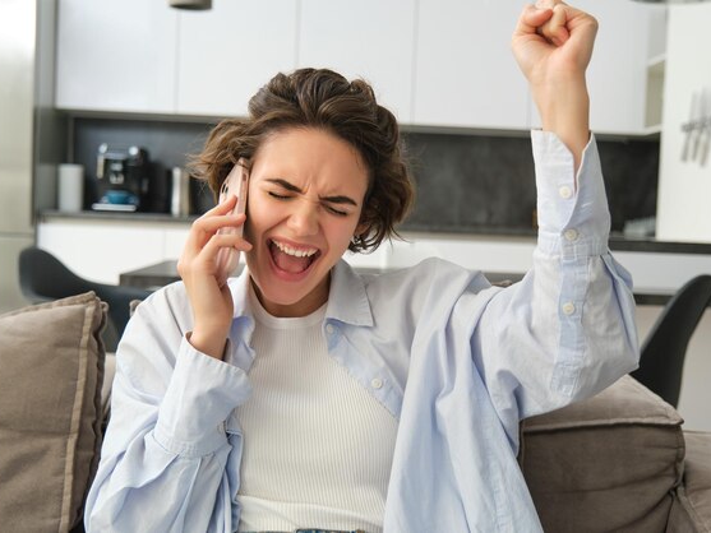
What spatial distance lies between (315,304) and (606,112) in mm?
4215

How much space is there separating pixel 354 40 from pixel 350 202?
4094 mm

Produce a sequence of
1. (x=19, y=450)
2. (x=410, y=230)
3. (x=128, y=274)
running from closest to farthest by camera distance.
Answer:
(x=19, y=450)
(x=128, y=274)
(x=410, y=230)

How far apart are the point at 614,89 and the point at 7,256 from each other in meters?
3.43

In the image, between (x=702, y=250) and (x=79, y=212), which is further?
(x=79, y=212)

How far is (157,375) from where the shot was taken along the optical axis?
1367 mm

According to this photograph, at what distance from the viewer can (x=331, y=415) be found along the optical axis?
1.36 metres

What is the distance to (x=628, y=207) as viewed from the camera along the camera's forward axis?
5.92m

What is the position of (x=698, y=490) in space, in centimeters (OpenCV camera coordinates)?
(52, 34, 148)

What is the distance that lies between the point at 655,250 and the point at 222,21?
2.99 metres

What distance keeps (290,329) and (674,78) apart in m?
4.13

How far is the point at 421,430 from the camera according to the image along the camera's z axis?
1320 millimetres

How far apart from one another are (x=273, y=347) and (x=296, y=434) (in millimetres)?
138

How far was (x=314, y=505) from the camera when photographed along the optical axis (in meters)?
1.34

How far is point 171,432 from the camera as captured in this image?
1.27 meters

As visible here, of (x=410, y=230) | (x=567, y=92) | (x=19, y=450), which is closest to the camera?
(x=567, y=92)

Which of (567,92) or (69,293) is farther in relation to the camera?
(69,293)

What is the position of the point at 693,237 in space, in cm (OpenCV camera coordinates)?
(170, -14, 487)

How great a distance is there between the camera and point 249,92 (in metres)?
5.35

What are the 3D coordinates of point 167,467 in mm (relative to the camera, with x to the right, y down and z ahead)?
(-246, 263, 1275)

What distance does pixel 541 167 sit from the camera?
115cm

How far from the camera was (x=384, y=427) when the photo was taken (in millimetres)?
1370

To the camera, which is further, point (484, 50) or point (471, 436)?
point (484, 50)
